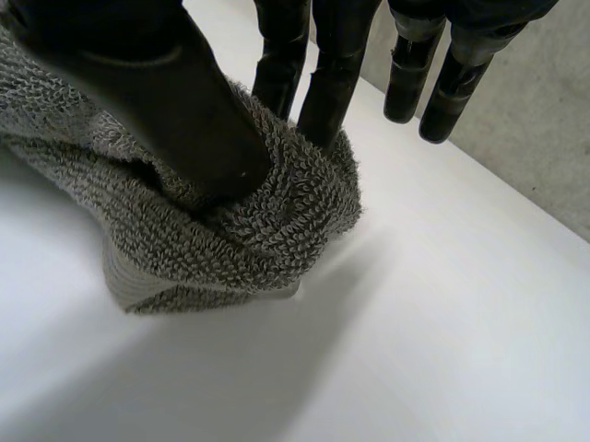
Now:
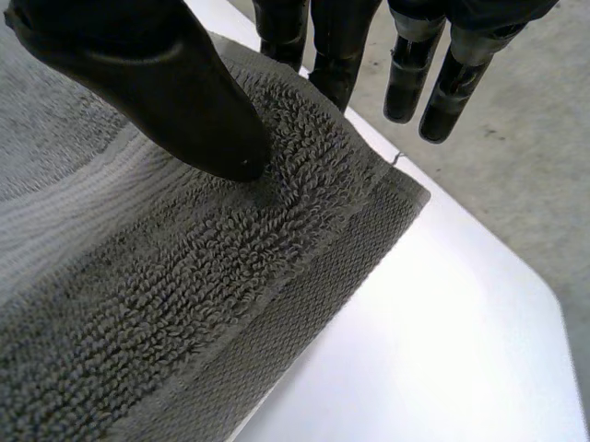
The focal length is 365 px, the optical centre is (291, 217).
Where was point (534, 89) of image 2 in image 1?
out of view
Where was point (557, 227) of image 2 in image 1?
out of view
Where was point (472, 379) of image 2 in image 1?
out of view
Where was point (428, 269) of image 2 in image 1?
[552, 286]
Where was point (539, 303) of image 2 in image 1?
out of view
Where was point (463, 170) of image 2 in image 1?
[561, 187]
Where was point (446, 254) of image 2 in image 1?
[563, 271]
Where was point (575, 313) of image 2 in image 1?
out of view
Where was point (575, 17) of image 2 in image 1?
out of view
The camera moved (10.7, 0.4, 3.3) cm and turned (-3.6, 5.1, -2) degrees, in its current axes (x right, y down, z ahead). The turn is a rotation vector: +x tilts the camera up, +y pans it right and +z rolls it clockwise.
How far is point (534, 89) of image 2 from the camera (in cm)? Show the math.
Match in image 1: out of view, so can't triangulate
Depth ≈ 48.4 cm
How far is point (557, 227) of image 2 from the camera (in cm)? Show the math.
Match in image 1: out of view, so can't triangulate
Depth ≈ 52.2 cm
